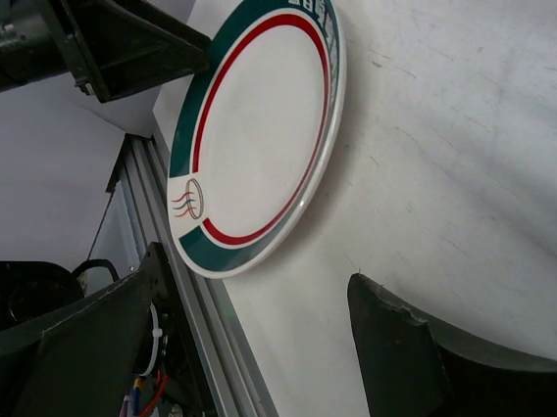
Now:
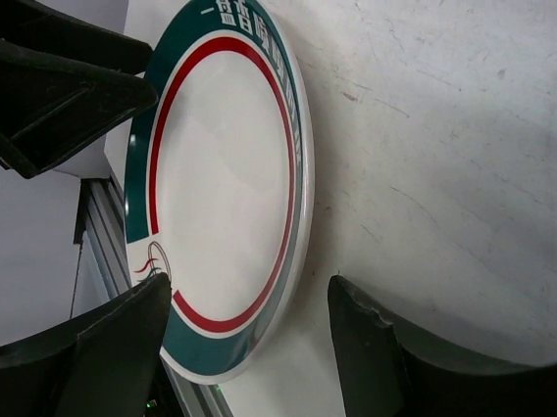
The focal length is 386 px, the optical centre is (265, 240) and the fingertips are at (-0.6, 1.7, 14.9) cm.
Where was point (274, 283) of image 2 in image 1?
[293, 199]
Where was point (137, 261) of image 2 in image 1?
[176, 192]
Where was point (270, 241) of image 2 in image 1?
[295, 174]
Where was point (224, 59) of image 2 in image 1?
[281, 32]
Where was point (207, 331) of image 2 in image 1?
[227, 244]
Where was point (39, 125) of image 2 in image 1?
[122, 64]
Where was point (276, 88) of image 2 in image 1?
[322, 52]
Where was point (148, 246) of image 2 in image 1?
[187, 181]
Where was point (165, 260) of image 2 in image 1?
[199, 194]
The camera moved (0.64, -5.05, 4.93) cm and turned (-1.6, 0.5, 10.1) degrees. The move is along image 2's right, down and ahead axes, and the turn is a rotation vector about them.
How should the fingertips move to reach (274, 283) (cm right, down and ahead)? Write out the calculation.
Match in image 1: (293, 199)
Lens distortion: small
With the camera's turn undone = (293, 199) rotated by (1.6, -0.5, -10.1) degrees = (281, 184)
Shift in y = 184 - 283 = -99 px
Pixels from centre = 184 - 240 = -56 px
Depth = (focal length * move down - pixels from centre * move ahead) / shift = (386 * (-5.05) - (-56) * 4.93) / (-99) = (-1949.3 - (-276.08)) / (-99) = -1673.22 / (-99) = 16.9 cm
Right of the camera = (x - centre x) * depth / focal length = (274 - 265) * 16.9 / 386 = 0.4 cm
Down from the camera = (y - centre y) * depth / focal length = (283 - 240) * 16.9 / 386 = 1.9 cm
Offset = (right, down, depth) - fingertips = (0.4, 1.9, 16.9) - (-0.6, 1.7, 14.9) = (1.0, 0.2, 2.0) cm
Between the fingers? maybe
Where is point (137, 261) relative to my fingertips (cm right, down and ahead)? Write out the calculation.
Match in image 1: (176, 192)
Lens distortion: small
With the camera's turn undone = (176, 192) rotated by (1.6, -0.5, -10.1) degrees = (164, 198)
Shift in y = 198 - 261 = -63 px
Pixels from centre = 198 - 240 = -42 px
Depth = (focal length * move down - pixels from centre * move ahead) / shift = (386 * (-5.05) - (-42) * 4.93) / (-63) = (-1949.3 - (-207.06)) / (-63) = -1742.24 / (-63) = 27.7 cm
Right of the camera = (x - centre x) * depth / focal length = (137 - 265) * 27.7 / 386 = -9.2 cm
Down from the camera = (y - centre y) * depth / focal length = (261 - 240) * 27.7 / 386 = 1.5 cm
Offset = (right, down, depth) - fingertips = (-9.2, 1.5, 27.7) - (-0.6, 1.7, 14.9) = (-8.6, -0.2, 12.8) cm
Between the fingers? no
